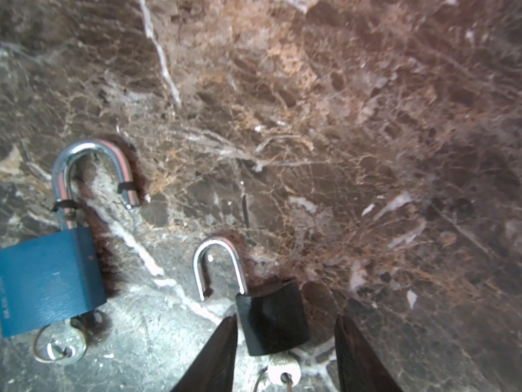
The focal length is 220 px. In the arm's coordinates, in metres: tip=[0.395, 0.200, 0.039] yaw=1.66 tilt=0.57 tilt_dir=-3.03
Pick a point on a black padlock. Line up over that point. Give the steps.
Black padlock: pixel (272, 317)
Going straight down, the gripper lands at: (282, 317)
Offset right in the image ≈ -0.005 m
Offset up in the image ≈ 0.000 m
Image right, in the arm's axes = (cos(yaw), sin(yaw)) = (cos(1.66), sin(1.66)) = (-0.089, 0.996)
Image up, in the arm's axes = (-sin(yaw), cos(yaw)) = (-0.996, -0.089)
Move = offset right × image right + offset up × image up = -0.005 × (-0.089, 0.996) + 0.000 × (-0.996, -0.089) = (0.000, -0.005) m
New position = tip + move = (0.395, 0.200) + (0.000, -0.005) = (0.395, 0.195) m
Length of the move = √(0.000² + (-0.005)²) = 0.005 m
Lined up already (within 0.02 m)? 0.005 < 0.02, so yes
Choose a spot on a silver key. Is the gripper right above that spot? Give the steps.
Silver key: pixel (284, 371)
Going straight down, the gripper lands at: (282, 317)
Offset right in the image ≈ 0.000 m
Offset up in the image ≈ -0.029 m
Image right, in the arm's axes = (cos(yaw), sin(yaw)) = (cos(1.66), sin(1.66)) = (-0.089, 0.996)
Image up, in the arm's axes = (-sin(yaw), cos(yaw)) = (-0.996, -0.089)
Move = offset right × image right + offset up × image up = 0.000 × (-0.089, 0.996) + (-0.029) × (-0.996, -0.089) = (0.029, 0.003) m
New position = tip + move = (0.395, 0.200) + (0.029, 0.003) = (0.424, 0.203) m
Length of the move = √(0.029² + 0.003²) = 0.029 m
Lined up (within 0.02 m)? 0.029 ≥ 0.02, so no
